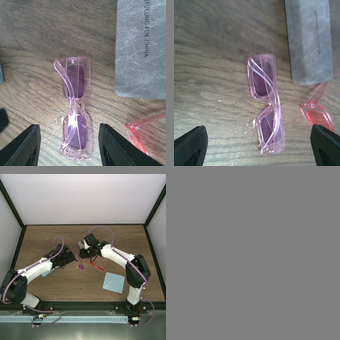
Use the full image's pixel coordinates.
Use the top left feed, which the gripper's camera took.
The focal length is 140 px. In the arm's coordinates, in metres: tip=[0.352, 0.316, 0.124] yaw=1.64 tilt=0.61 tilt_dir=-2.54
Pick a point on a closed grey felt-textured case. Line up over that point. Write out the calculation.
Closed grey felt-textured case: at (145, 48)
Where the gripper would land: (93, 111)
Gap right in the image ≈ 0.063 m
Gap up in the image ≈ 0.076 m
Image right, in the arm's axes = (cos(yaw), sin(yaw)) = (cos(1.64), sin(1.64)) = (-0.069, 0.998)
Image up, in the arm's axes = (-sin(yaw), cos(yaw)) = (-0.998, -0.069)
Move = gap right × image right + gap up × image up = 0.063 × (-0.069, 0.998) + 0.076 × (-0.998, -0.069) = (-0.080, 0.058) m
New position = tip + move = (0.352, 0.316) + (-0.080, 0.058) = (0.272, 0.374) m
Length of the move = √((-0.080)² + 0.058²) = 0.099 m
Lined up before the move (within 0.02 m)? 0.099 ≥ 0.02, so no
